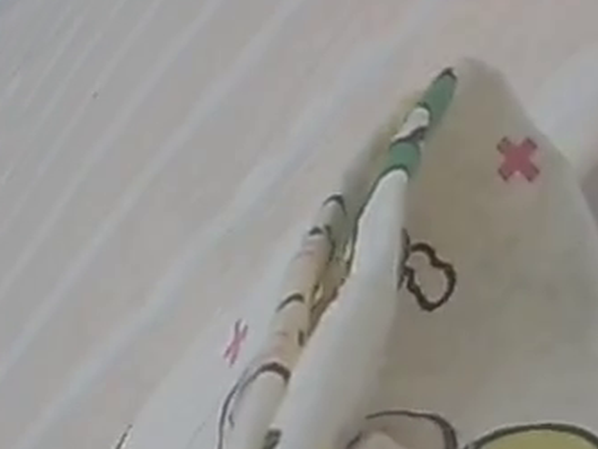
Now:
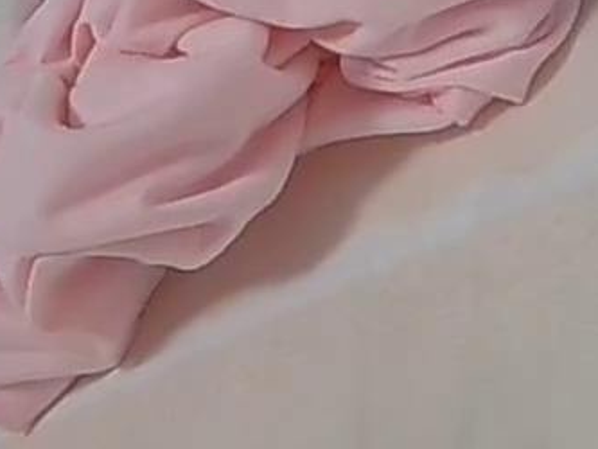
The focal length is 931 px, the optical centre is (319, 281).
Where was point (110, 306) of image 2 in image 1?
out of view
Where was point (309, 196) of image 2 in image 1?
out of view
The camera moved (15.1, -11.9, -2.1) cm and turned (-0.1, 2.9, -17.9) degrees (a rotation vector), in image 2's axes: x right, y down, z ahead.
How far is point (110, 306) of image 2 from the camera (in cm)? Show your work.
In image 1: out of view, so can't triangulate
Depth by eye ≈ 23.2 cm
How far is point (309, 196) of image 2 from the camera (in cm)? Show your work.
In image 1: out of view, so can't triangulate
Depth by eye ≈ 23.8 cm
